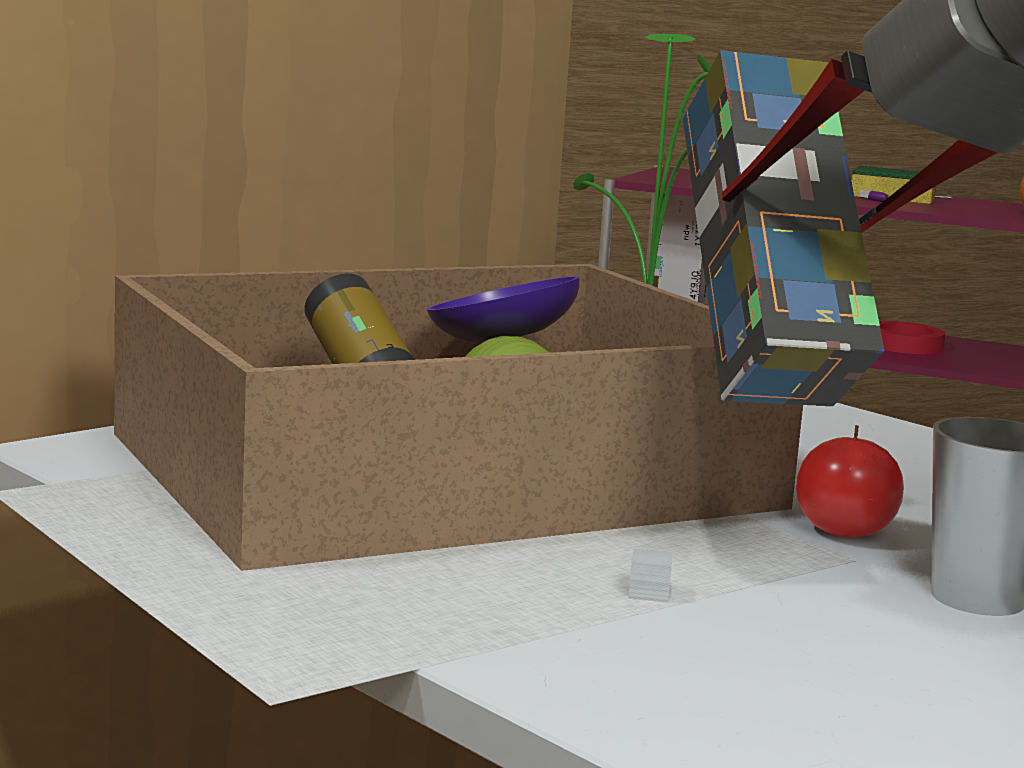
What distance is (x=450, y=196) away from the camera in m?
1.57

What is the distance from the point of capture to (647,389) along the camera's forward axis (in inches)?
41.48

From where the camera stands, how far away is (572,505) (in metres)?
1.05

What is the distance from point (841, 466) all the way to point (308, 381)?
355 mm

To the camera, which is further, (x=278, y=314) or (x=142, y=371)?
(x=278, y=314)

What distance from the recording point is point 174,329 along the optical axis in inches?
41.28

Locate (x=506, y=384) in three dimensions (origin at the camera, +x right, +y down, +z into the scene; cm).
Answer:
(-0.3, 0.0, 100.4)

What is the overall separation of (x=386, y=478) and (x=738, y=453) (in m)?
0.26

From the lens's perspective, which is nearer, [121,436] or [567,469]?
[567,469]

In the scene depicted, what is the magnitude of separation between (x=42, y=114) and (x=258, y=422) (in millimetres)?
449

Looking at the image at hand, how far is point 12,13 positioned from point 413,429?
499 mm

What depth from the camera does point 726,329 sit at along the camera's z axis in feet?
3.02

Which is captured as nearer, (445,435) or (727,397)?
(727,397)

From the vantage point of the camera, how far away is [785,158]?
3.047 feet

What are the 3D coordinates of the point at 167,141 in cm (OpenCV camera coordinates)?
(-28.4, -20.0, 133.6)

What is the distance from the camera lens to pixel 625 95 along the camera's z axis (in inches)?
154.21

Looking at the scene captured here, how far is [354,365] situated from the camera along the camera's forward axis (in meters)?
0.96
